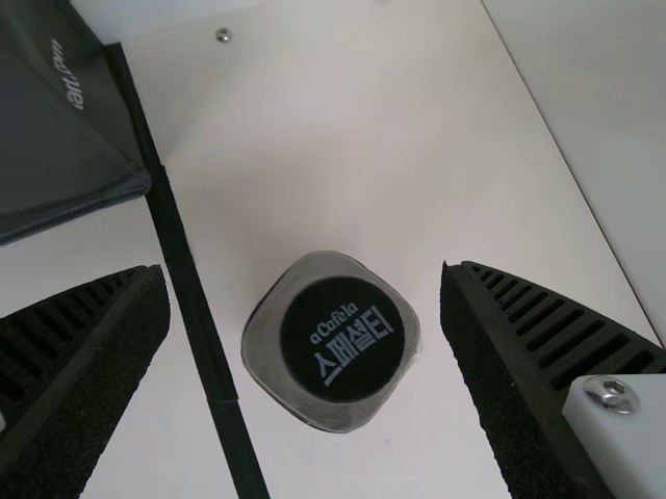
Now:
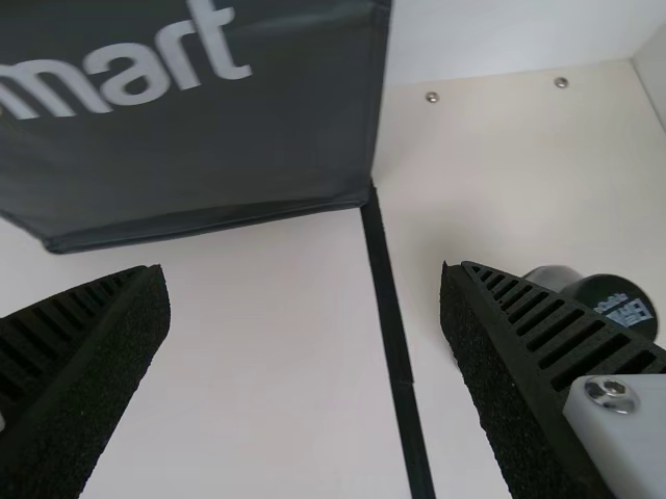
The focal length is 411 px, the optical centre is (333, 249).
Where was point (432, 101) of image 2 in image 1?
[224, 40]
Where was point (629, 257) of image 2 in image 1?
[473, 195]
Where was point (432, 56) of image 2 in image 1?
out of view
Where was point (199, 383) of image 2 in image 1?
out of view
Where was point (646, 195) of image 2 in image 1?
[486, 118]
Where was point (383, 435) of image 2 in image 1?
[208, 470]
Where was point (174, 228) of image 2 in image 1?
out of view
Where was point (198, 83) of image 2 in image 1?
out of view
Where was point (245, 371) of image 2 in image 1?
hidden
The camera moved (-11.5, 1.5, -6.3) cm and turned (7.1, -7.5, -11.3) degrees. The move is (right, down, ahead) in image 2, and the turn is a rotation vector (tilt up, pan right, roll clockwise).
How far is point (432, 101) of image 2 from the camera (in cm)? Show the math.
Same point in image 1: (224, 40)
Lens distortion: small
With the camera's turn undone = (224, 40) rotated by (-7.1, 7.5, 11.3) degrees = (319, 93)
Shift in x = 319 - 432 = -113 px
Pixels from centre = 319 - 333 = -14 px
Depth = (focal length × move right - pixels from centre × move ahead) / shift = (411 × (-11.5) - (-14) × (-6.3)) / (-113) = (-4726.5 - 88.2) / (-113) = -4814.7 / (-113) = 42.6 cm
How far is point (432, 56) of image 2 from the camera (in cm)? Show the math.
Same point in image 1: out of view, so can't triangulate
Depth ≈ 39.5 cm
